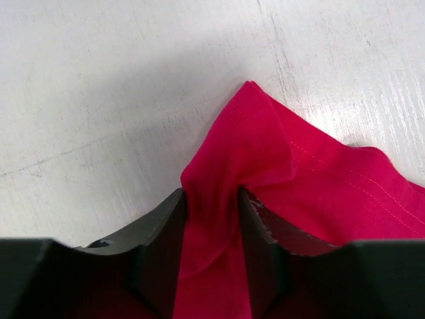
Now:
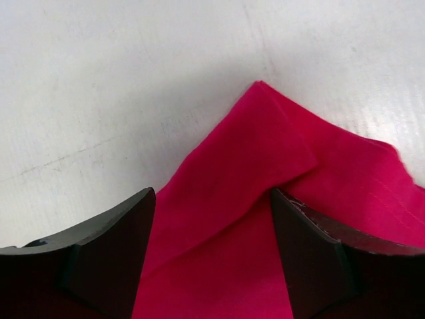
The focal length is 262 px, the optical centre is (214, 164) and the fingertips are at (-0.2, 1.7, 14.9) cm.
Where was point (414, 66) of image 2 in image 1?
out of view
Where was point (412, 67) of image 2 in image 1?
[424, 63]
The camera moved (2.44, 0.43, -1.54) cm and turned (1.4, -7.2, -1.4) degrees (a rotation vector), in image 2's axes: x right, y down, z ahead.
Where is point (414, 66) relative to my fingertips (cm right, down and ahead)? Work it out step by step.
Same point in image 1: out of view, so can't triangulate
Depth ≈ 14.4 cm
Right of the camera = (x − centre x) × depth ÷ focal length = (414 − 214) × 14.4 ÷ 262 = 11.0 cm
Down from the camera = (y − centre y) × depth ÷ focal length = (66 − 164) × 14.4 ÷ 262 = -5.4 cm
From the fingertips = (right, down, depth) − fingertips = (11.0, -5.4, 14.4) − (-0.2, 1.7, 14.9) = (11.2, -7.1, -0.5) cm
If I closed now, would that point be between the fingertips? no
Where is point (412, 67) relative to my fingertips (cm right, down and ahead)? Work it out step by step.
Same point in image 1: (424, 63)
Lens distortion: small
Corrected for the turn = (424, 63) rotated by (-1.4, 7.2, 1.4) degrees = (485, 65)
Shift in x = 485 − 412 = 73 px
Pixels from centre = 485 − 214 = 271 px
Depth = (focal length × move right − pixels from centre × move ahead) ÷ shift = (262 × 2.44 − 271 × (-1.54)) ÷ 73 = (639.28 − (-417.34)) ÷ 73 = 1056.62 ÷ 73 = 14.5 cm
Right of the camera = (x − centre x) × depth ÷ focal length = (412 − 214) × 14.5 ÷ 262 = 11.0 cm
Down from the camera = (y − centre y) × depth ÷ focal length = (67 − 164) × 14.5 ÷ 262 = -5.4 cm
From the fingertips = (right, down, depth) − fingertips = (11.0, -5.4, 14.5) − (-0.2, 1.7, 14.9) = (11.2, -7.1, -0.4) cm
If I closed now, would that point be between the fingertips? no
